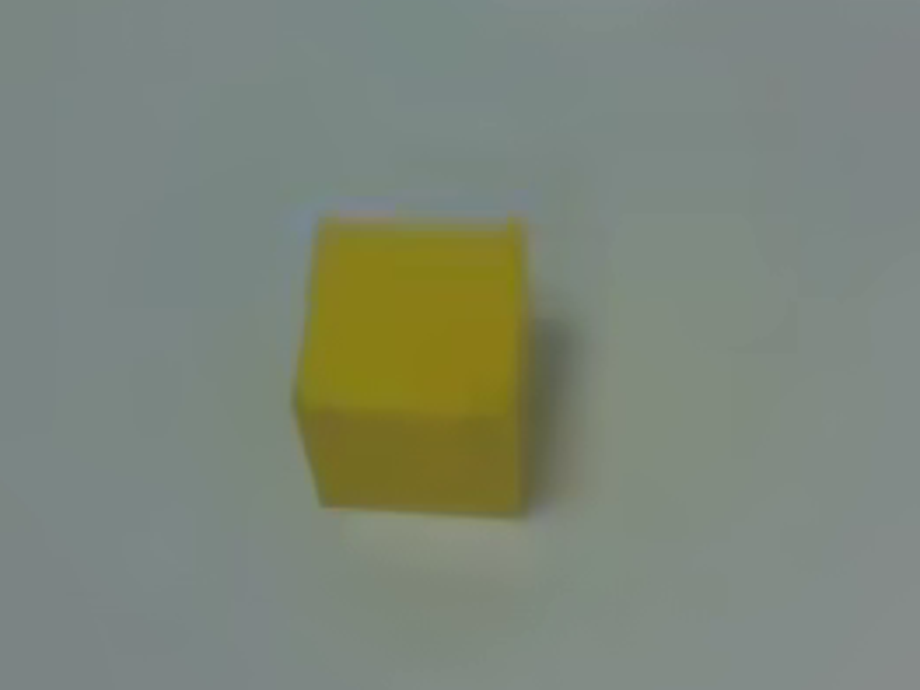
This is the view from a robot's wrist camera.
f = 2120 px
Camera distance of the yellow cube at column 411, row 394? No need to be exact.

The camera is separated from the yellow cube at column 411, row 394 by 0.38 m.

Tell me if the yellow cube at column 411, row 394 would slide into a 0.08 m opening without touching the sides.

yes

